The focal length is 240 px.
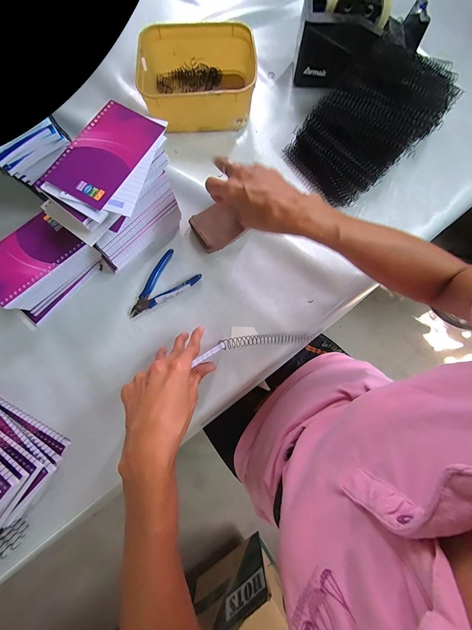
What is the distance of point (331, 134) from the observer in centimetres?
39.9

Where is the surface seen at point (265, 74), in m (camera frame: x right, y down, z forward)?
(0.060, -0.486, 0.492)

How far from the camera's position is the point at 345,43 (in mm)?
392

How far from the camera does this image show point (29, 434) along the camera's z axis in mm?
319

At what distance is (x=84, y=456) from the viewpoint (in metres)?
0.33

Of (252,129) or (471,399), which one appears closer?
(471,399)

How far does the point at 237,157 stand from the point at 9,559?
64.5cm

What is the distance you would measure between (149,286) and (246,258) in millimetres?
161

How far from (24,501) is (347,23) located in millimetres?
817

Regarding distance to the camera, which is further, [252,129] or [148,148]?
[252,129]

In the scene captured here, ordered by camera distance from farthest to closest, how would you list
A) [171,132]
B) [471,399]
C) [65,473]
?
[171,132]
[65,473]
[471,399]

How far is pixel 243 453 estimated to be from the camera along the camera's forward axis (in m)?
0.44

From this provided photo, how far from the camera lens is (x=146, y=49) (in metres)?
0.44

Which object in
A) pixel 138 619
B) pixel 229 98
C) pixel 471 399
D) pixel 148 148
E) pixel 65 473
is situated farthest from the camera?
pixel 229 98

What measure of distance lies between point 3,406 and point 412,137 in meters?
0.72

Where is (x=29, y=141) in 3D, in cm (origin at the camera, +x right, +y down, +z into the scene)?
(-27.9, -23.4, 32.9)

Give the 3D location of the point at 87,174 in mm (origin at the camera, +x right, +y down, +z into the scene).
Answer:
(-164, -155, 269)

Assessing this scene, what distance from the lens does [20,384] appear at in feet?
1.14

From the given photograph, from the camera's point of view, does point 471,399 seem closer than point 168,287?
Yes

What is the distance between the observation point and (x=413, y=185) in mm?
422

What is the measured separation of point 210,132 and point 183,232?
217 millimetres

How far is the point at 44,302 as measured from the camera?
367 millimetres

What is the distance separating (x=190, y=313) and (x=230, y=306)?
2.45 inches
